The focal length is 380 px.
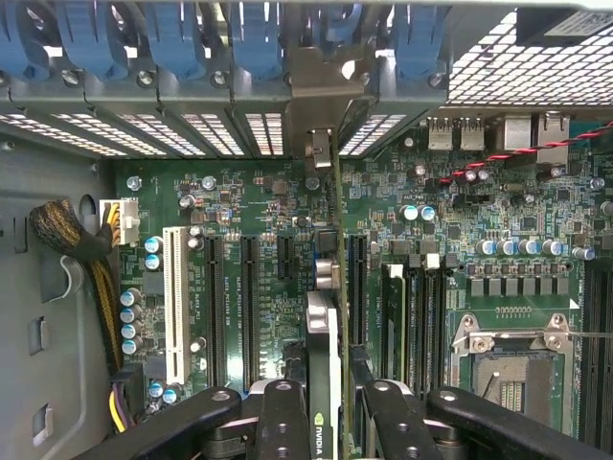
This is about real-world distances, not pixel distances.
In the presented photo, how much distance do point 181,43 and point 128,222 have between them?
0.127 m

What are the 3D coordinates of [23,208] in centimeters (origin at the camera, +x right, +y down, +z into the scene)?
(-11.2, -1.0, 14.8)

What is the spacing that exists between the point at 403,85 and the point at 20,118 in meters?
0.120

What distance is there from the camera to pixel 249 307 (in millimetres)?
217

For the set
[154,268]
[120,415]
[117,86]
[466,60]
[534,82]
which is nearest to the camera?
[117,86]

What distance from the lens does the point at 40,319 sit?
0.158 metres

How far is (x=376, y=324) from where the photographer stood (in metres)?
0.221

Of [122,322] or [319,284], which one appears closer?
[319,284]

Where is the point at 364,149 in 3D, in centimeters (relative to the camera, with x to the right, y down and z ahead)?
(2.9, -4.2, 18.7)

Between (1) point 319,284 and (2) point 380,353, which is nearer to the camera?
(1) point 319,284

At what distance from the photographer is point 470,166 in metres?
0.191

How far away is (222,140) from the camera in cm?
16.1

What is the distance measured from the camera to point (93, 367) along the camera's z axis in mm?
198

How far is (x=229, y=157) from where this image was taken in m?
0.208

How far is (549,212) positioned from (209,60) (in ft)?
0.698

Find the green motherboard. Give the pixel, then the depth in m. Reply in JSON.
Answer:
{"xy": [498, 220], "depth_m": 0.222}

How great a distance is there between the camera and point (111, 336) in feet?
0.680

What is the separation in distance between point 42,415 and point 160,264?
85 millimetres

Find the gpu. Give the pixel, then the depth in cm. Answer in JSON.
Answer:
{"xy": [324, 331], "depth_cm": 13.7}
